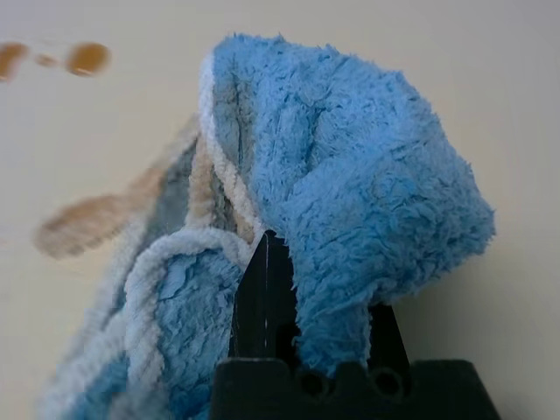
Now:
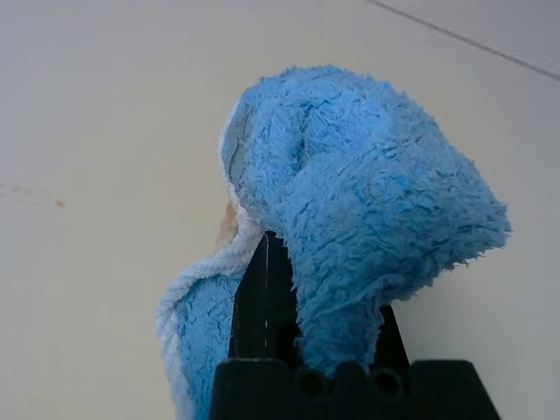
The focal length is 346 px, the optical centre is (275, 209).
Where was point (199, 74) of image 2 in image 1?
out of view
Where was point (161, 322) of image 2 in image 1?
moved
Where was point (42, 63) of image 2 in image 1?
out of view
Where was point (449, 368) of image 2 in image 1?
on the gripper
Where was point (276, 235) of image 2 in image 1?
on the gripper
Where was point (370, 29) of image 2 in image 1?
out of view
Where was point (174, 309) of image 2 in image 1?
moved
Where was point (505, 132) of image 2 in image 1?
out of view
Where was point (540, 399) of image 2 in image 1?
out of view
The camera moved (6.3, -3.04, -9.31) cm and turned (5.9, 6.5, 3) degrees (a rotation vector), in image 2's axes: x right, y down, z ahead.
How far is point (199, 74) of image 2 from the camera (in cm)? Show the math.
In image 1: out of view, so can't triangulate
Estimated depth ≈ 31.7 cm
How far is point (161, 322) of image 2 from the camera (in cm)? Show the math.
In image 1: it moved, so can't triangulate
Estimated depth ≈ 11.7 cm
